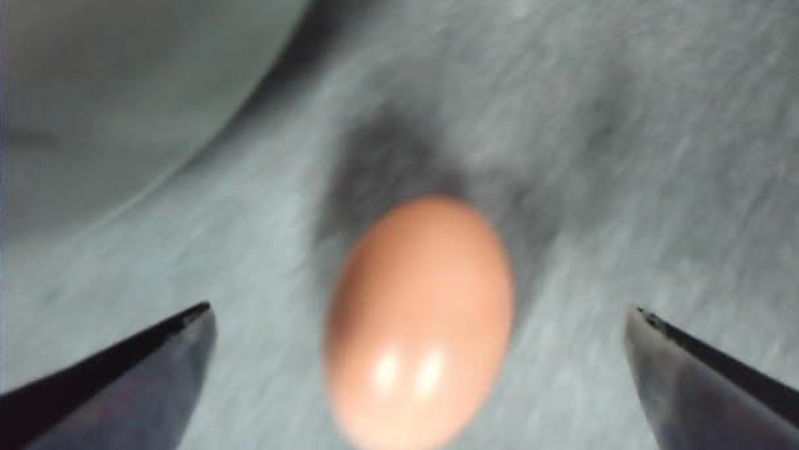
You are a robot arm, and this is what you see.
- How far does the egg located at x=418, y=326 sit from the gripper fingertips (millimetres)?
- around 8 millimetres
